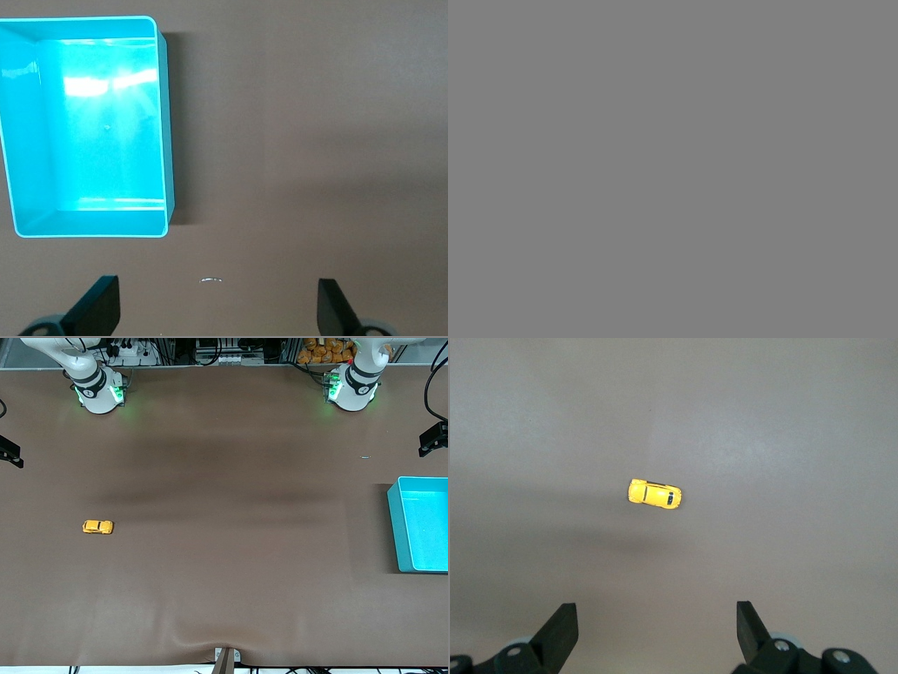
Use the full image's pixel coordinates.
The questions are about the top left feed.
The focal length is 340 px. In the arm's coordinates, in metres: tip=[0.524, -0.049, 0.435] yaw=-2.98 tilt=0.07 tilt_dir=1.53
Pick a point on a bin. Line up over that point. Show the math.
Bin: pixel (163, 132)
Where the gripper would land: (238, 165)
Error right in the picture ~ -0.111 m
Error up in the picture ~ 0.065 m
Picture right, in the arm's axes = (cos(yaw), sin(yaw)) = (cos(-2.98), sin(-2.98)) = (-0.987, -0.161)
Picture up, in the arm's axes = (-sin(yaw), cos(yaw)) = (0.161, -0.987)
Move = error right * picture right + error up * picture up = -0.111 * (-0.987, -0.161) + 0.065 * (0.161, -0.987) = (0.120, -0.046) m
New position = tip + move = (0.524, -0.049) + (0.120, -0.046) = (0.644, -0.095) m
Length of the move = sqrt(0.120**2 + (-0.046)**2) = 0.129 m
Lined up before the move (within 0.02 m)? 0.129 >= 0.02, so no
